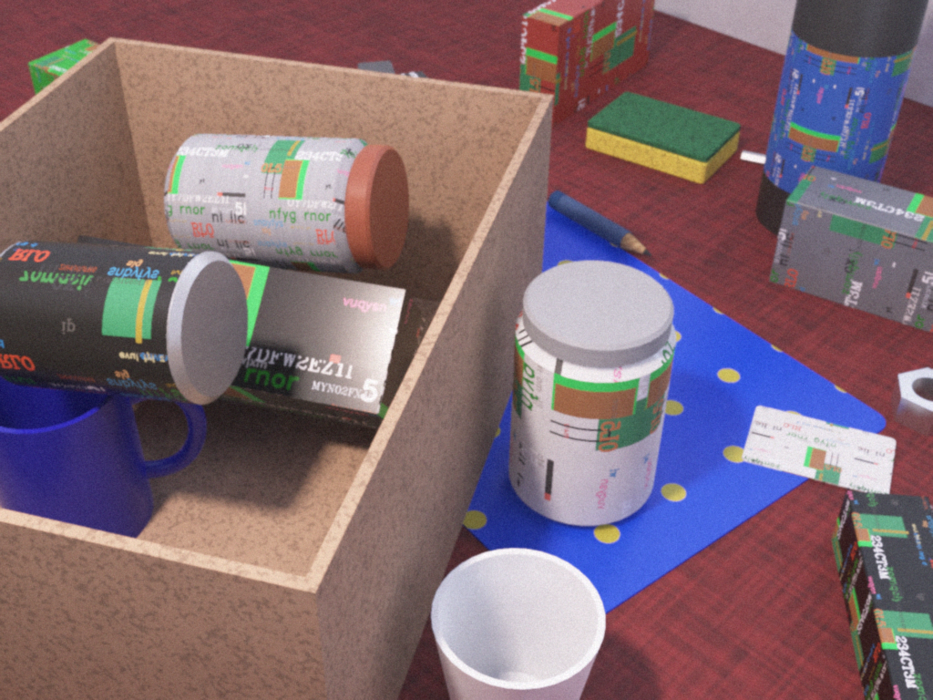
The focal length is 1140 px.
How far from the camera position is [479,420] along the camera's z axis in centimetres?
64.2

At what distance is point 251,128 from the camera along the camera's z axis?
761 millimetres

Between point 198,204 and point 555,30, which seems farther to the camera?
point 555,30

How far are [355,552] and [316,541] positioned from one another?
203 millimetres

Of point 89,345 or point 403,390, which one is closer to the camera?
point 403,390

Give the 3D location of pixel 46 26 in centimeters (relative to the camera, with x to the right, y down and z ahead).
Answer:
(-44.0, -33.9, 119.1)

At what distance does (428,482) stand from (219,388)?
0.11 metres

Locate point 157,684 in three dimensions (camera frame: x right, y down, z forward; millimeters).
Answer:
(-124, 135, 457)

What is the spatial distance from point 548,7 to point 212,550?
0.59 metres

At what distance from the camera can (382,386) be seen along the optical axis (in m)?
0.63

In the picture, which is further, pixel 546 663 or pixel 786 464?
pixel 786 464

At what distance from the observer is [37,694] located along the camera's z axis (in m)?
0.49

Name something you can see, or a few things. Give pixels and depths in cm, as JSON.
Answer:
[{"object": "jar", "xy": [589, 391], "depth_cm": 57.7}, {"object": "card", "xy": [820, 450], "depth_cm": 69.5}]

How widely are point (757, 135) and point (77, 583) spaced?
77.2cm

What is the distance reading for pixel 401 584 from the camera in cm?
52.0

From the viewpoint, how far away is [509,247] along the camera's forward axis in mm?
639

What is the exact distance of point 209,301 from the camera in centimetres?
53.9

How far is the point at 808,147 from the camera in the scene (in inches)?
32.85
